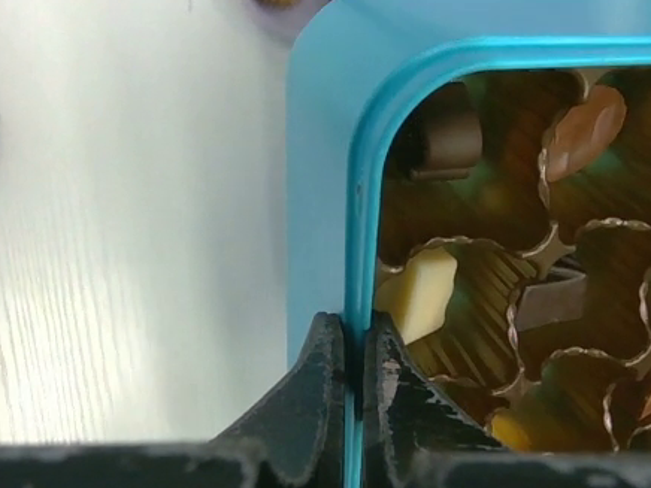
Question: How far from the camera would you say the spot at (90, 158) is?
Answer: 28.1 cm

Question: What's farther from the viewpoint: the spot at (532, 287) or the spot at (356, 208)?
Answer: The spot at (532, 287)

Question: Distance of the spot at (578, 129) from the lens?
Answer: 15.6 cm

